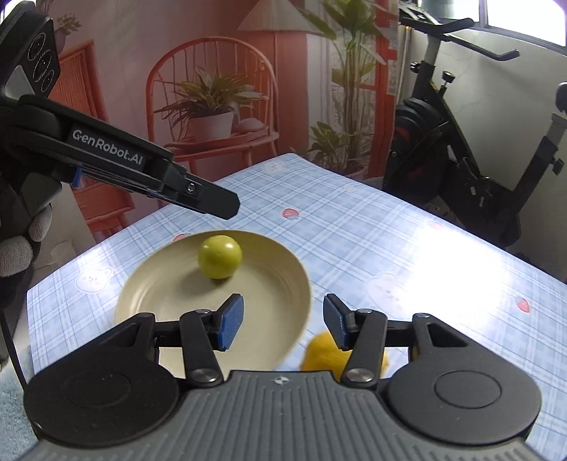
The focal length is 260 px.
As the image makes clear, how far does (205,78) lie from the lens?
0.652 metres

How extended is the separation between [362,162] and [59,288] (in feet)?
3.442

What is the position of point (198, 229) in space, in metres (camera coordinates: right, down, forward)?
(-0.114, -0.005, 0.356)

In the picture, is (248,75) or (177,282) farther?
(248,75)

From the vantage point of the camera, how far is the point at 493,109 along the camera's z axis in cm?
77.0

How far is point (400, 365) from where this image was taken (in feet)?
0.628

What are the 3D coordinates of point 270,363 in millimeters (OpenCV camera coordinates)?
(-8, 100, 187)

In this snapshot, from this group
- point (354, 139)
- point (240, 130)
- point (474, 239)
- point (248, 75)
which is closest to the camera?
point (474, 239)

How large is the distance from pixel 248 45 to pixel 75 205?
76.2 centimetres

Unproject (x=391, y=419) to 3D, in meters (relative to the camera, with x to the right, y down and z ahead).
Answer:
(0.022, 0.037, 0.040)

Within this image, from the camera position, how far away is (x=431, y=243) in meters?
0.317

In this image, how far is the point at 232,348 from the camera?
8.36 inches

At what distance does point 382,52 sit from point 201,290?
990 millimetres

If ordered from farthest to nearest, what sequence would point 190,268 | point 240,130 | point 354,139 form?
point 354,139
point 240,130
point 190,268

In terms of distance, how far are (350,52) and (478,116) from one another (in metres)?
0.666

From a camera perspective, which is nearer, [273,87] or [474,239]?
[474,239]

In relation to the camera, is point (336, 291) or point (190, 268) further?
point (190, 268)

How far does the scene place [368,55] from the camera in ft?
2.476

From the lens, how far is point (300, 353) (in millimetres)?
211

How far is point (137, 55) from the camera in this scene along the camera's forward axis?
1.739 feet

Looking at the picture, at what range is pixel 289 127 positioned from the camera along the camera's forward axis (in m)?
0.843

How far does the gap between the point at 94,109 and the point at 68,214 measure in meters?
0.439

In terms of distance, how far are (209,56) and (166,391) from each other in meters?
0.807
